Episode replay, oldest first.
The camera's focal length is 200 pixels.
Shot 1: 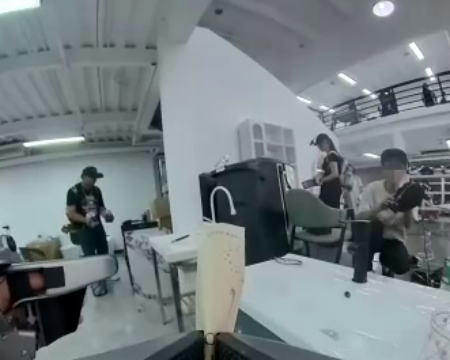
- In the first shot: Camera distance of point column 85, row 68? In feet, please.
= 7.2
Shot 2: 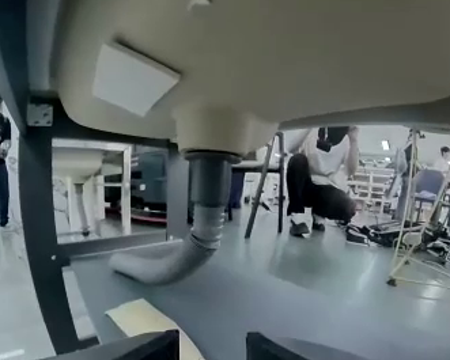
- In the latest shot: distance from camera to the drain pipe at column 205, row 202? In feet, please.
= 0.6
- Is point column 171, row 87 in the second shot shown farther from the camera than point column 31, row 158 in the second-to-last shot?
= no
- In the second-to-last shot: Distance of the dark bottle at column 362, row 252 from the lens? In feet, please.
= 1.6
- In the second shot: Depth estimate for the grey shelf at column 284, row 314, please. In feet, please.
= 0.7
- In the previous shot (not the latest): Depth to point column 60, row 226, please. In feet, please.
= 12.0
